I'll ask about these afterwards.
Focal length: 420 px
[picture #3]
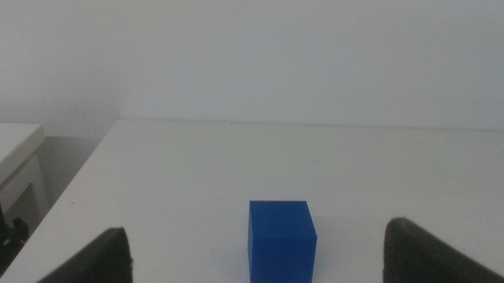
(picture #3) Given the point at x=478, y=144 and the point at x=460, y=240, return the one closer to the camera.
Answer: the point at x=460, y=240
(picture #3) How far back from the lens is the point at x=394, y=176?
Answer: 51.3 cm
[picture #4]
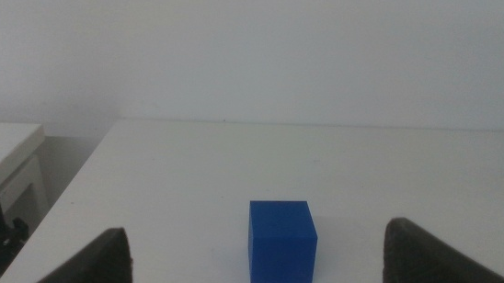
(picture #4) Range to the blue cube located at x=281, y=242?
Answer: 31.9 cm
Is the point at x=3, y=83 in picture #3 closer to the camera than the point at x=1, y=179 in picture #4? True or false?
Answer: false
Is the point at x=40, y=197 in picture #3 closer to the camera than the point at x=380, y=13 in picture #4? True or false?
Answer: false
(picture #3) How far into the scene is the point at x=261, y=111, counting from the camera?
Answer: 64.2 cm
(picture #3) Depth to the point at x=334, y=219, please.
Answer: 43.3 cm
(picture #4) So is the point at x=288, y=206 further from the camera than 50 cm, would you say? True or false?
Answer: false
